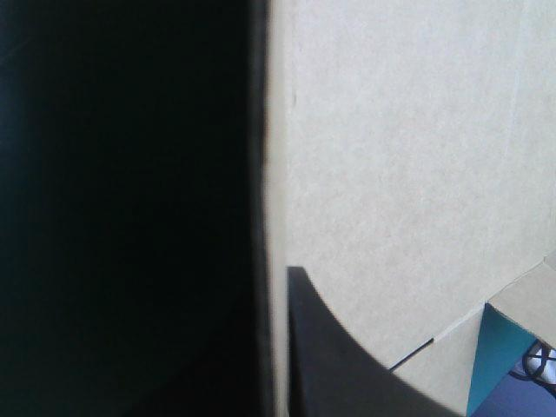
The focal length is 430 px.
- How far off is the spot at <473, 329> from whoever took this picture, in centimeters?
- roughly 28.7 centimeters
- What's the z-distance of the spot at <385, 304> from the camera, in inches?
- roughly 8.2 inches
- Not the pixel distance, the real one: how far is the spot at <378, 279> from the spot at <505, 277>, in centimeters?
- roughly 15.3 centimeters
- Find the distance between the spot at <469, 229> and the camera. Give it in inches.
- roughly 9.8 inches
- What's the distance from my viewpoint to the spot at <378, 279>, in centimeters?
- roughly 20.0 centimeters
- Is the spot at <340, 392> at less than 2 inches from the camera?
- nope
